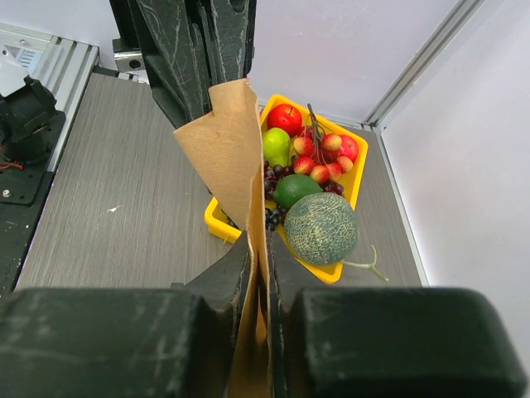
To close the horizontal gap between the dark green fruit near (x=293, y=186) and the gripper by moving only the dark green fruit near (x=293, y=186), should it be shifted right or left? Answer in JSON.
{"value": "left"}

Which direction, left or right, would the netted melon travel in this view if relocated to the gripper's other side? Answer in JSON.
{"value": "left"}

